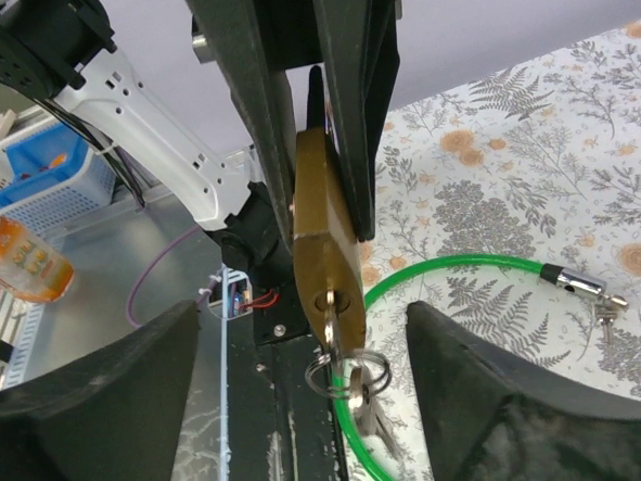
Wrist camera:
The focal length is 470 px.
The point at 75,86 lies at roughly 38.9 cm from the camera.
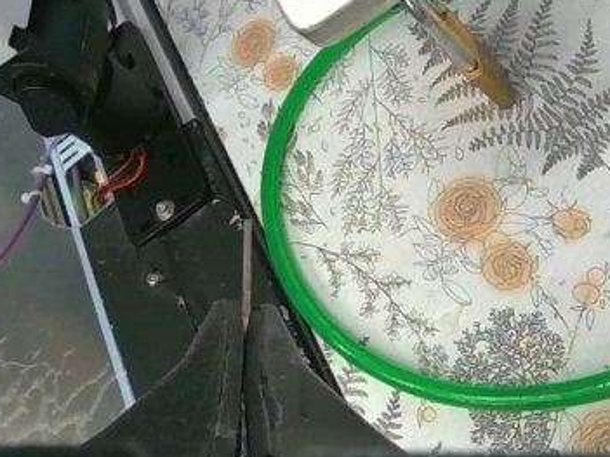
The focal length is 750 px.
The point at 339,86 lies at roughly 50.4 cm from the camera.
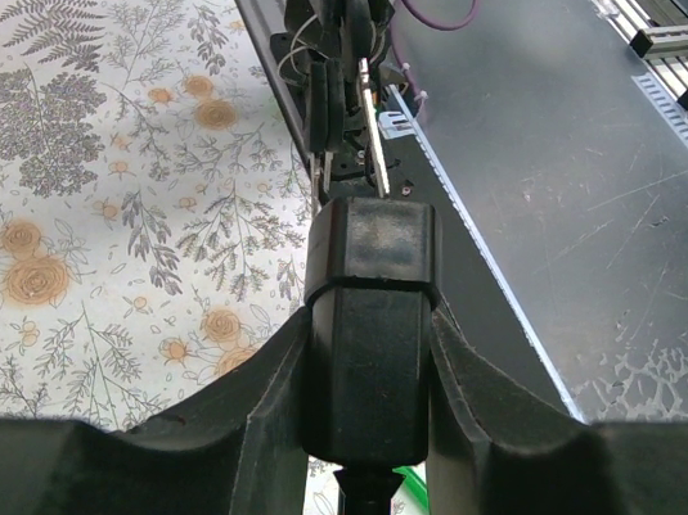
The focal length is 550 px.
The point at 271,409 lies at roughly 8.3 cm from the camera.
